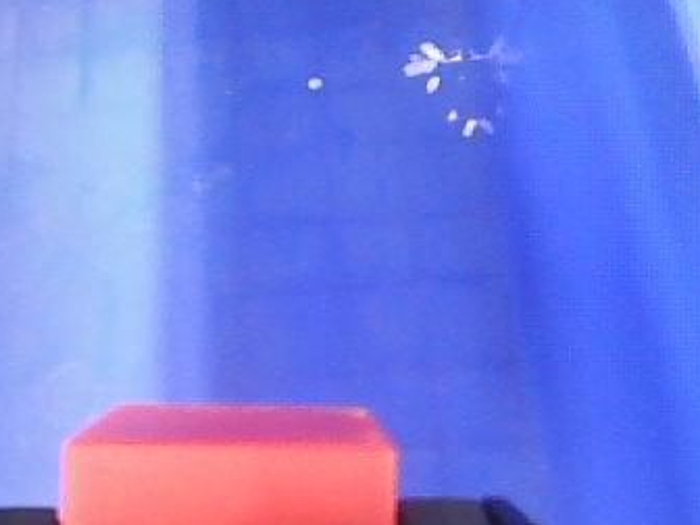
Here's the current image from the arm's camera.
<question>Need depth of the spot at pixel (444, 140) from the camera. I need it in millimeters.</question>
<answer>about 410 millimeters</answer>
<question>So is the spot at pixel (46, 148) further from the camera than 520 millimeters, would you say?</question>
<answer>no</answer>
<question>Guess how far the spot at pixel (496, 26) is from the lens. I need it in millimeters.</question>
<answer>about 409 millimeters</answer>
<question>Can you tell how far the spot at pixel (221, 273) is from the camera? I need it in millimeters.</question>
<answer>about 378 millimeters</answer>
